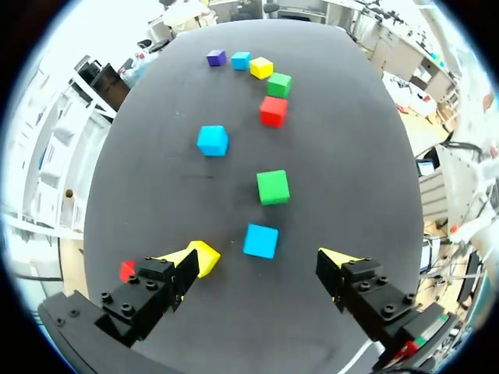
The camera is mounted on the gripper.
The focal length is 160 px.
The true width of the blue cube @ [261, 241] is 3 centimetres.
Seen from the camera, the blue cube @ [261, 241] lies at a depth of 16 centimetres.
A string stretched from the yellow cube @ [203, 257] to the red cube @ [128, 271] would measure 13 centimetres.
